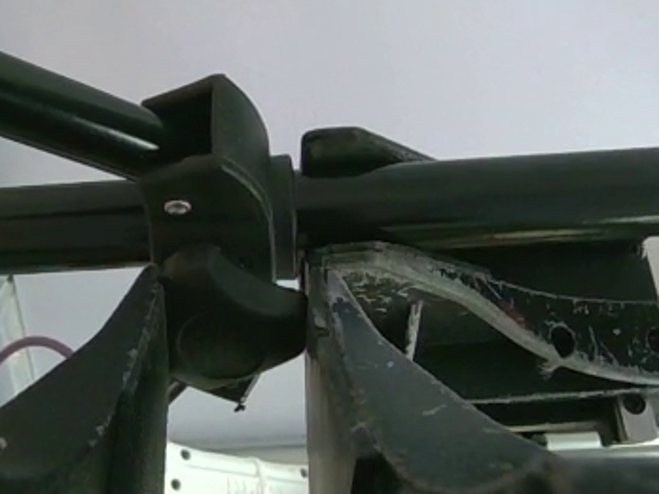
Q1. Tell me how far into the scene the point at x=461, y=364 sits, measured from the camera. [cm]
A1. Around 22.5 cm.

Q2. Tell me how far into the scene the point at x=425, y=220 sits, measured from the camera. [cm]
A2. Around 16.3 cm.

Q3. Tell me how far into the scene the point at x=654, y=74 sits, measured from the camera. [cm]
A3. Around 71.2 cm.

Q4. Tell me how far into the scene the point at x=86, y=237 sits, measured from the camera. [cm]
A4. Around 14.9 cm.

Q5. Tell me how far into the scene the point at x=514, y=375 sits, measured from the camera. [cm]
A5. Around 22.5 cm.

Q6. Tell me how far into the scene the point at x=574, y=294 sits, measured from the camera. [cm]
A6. Around 22.7 cm.

